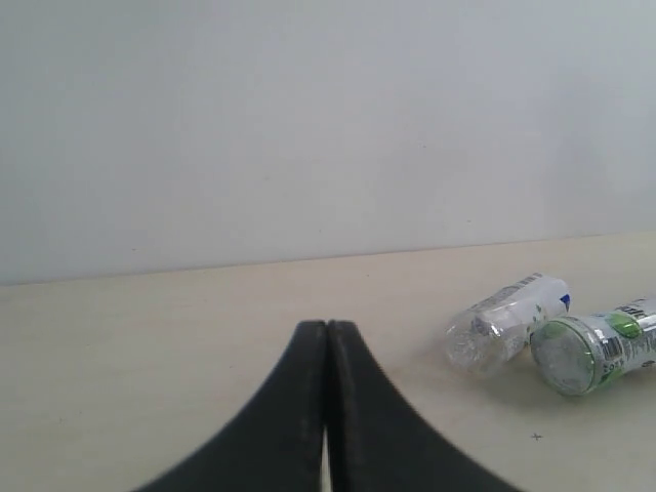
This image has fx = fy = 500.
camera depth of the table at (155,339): 47 centimetres
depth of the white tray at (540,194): no white tray visible
